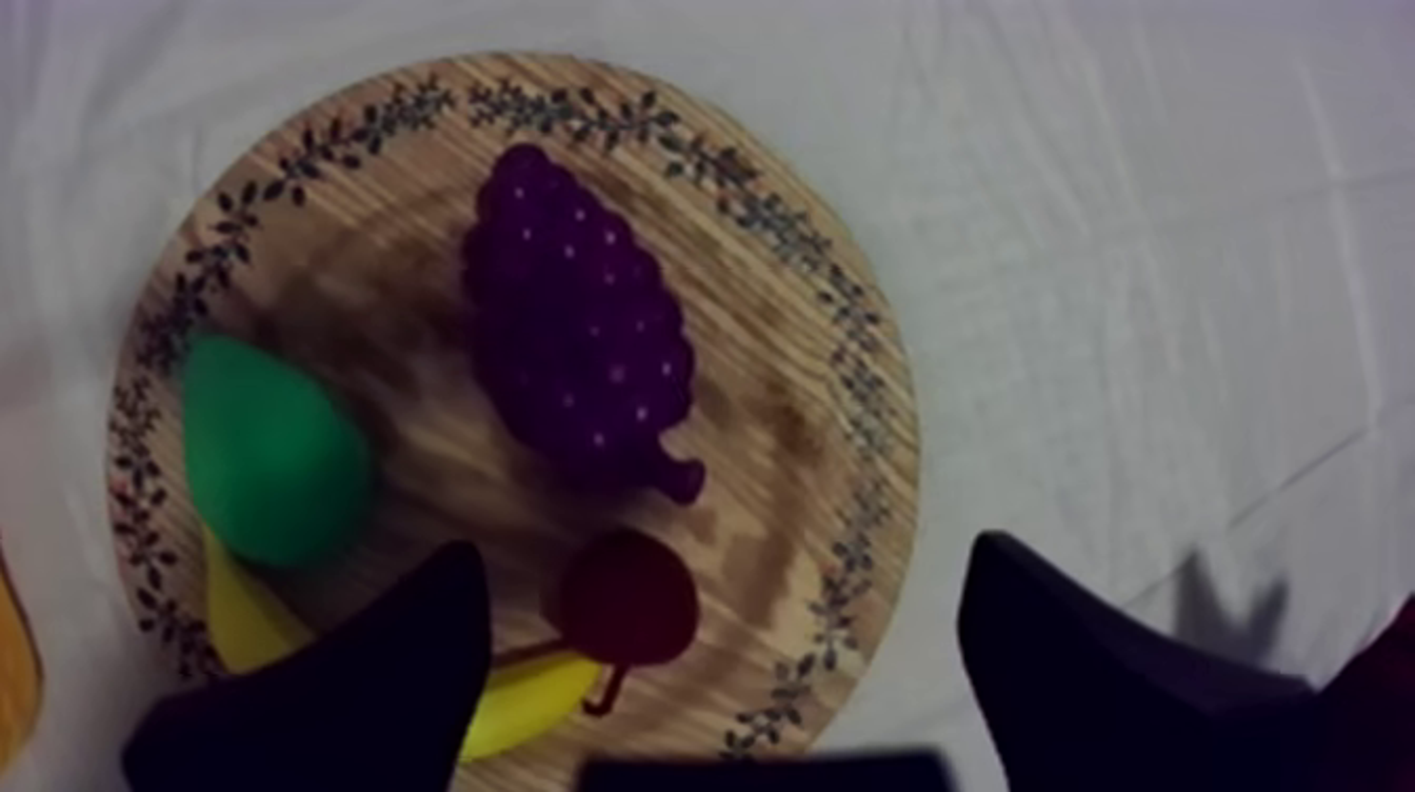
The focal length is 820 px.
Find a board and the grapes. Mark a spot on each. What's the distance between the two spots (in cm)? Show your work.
Board: pixel (826, 432), depth ≈ 32.4 cm
Grapes: pixel (578, 317), depth ≈ 25.7 cm
Gap across the image ≈ 9.7 cm
Depth gap = 32.4 − 25.7 = 6.7 cm
Distance = √(gap across the image² + depth gap²) = √(9.7² + 6.7²) = 11.8 cm
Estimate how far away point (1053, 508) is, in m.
0.361
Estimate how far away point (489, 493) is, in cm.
29.8
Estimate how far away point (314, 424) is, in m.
0.233
